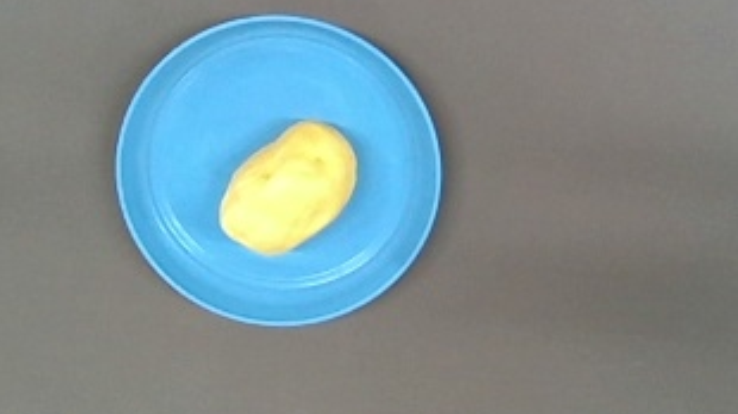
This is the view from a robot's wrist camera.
Real size question: the yellow potato or the blue plate at (239, 82), which is bigger?
Answer:
blue plate
To reach the blue plate at (239, 82), which vertical direction in the picture must the yellow potato travel?
Answer:
up
For horizontal centring in the photo, must the blue plate at (239, 82) travel left or right?
Answer:
right
